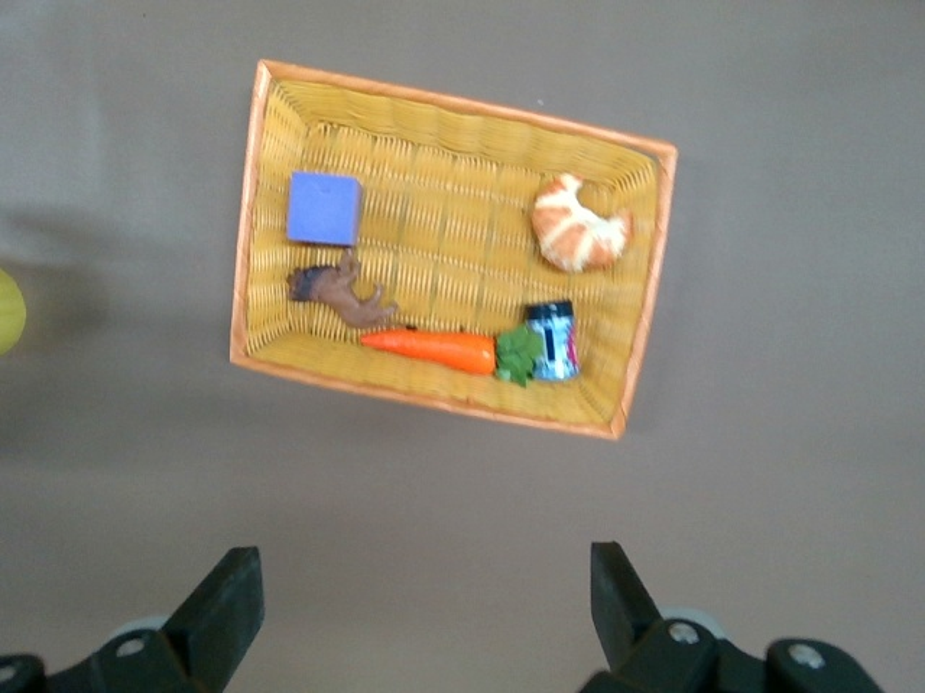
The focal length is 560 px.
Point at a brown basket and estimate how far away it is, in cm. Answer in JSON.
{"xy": [451, 169], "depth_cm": 57.4}
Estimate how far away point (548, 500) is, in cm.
62.1
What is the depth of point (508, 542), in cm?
62.6
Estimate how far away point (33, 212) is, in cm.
57.8
